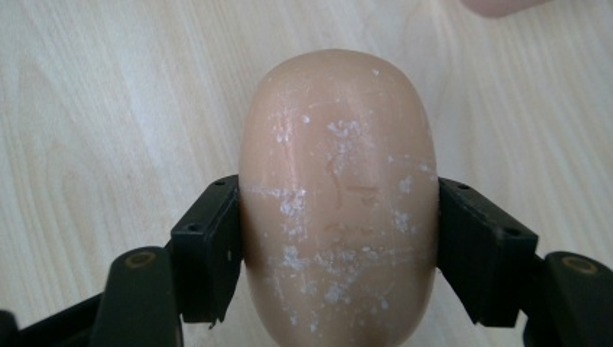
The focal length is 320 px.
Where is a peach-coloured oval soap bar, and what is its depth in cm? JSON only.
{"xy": [339, 180], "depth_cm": 6.9}
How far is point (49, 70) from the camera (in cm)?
13.9
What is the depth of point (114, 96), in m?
0.141
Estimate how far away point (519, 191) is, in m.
0.155
